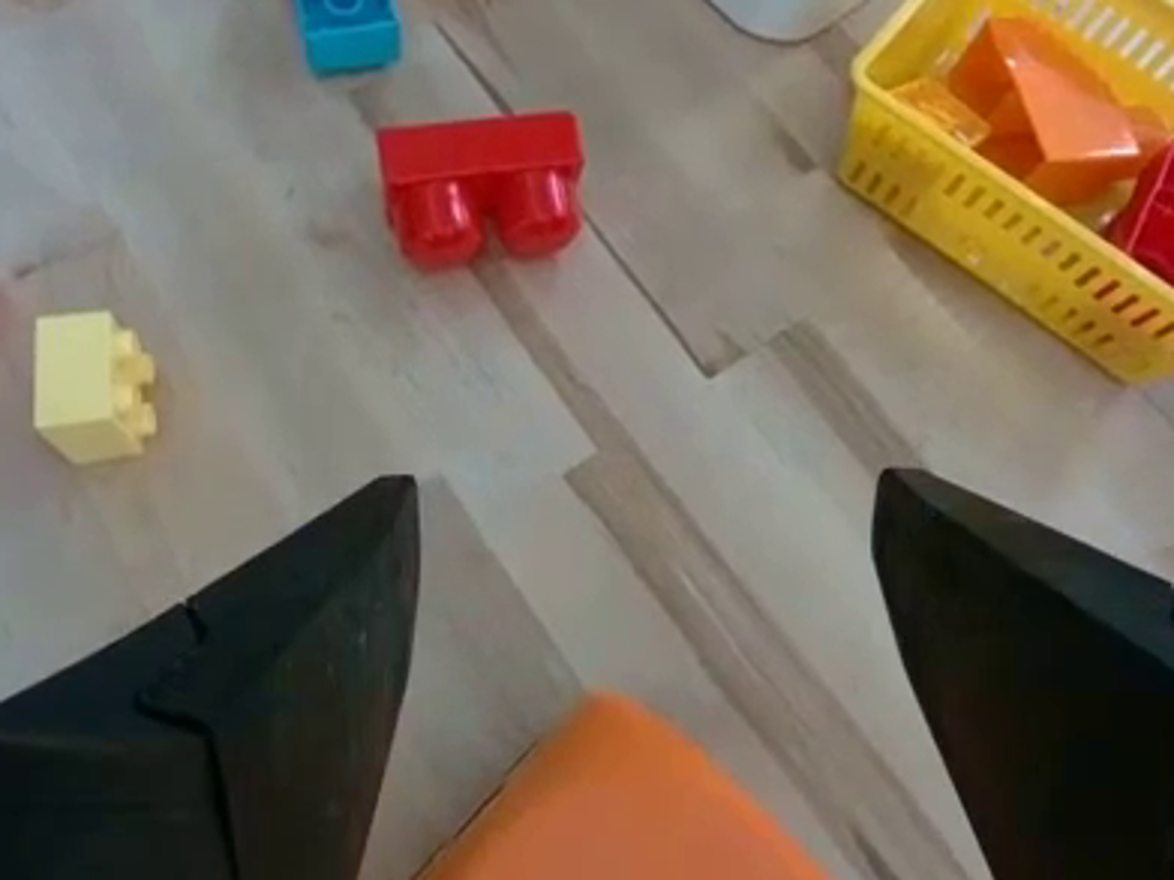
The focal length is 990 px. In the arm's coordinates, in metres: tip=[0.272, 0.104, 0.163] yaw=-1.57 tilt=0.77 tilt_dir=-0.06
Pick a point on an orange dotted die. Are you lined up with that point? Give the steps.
Orange dotted die: pixel (583, 803)
Where the gripper would land if it went straight down: (571, 685)
Offset right in the image ≈ -0.003 m
Offset up in the image ≈ -0.030 m
Image right, in the arm's axes = (cos(yaw), sin(yaw)) = (cos(-1.57), sin(-1.57)) = (0.001, -1.000)
Image up, in the arm's axes = (-sin(yaw), cos(yaw)) = (1.000, 0.001)
Move = offset right * image right + offset up * image up = -0.003 * (0.001, -1.000) + (-0.030) * (1.000, 0.001) = (-0.030, 0.003) m
Target = tip + move = (0.272, 0.104) + (-0.030, 0.003) = (0.242, 0.107) m
Distance to move = sqrt((-0.030)^2 + 0.003^2) = 0.030 m
Lined up (within 0.02 m)? 0.030 >= 0.02, so no
